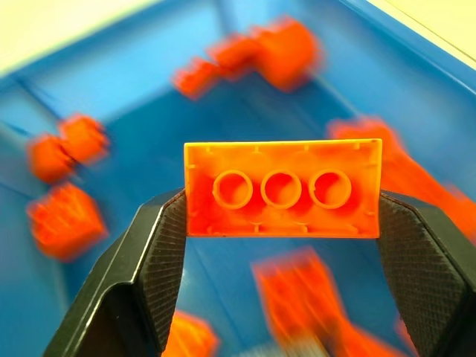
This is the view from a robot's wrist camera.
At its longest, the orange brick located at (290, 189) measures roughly 60 millimetres.
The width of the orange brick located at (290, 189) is 29 millimetres.
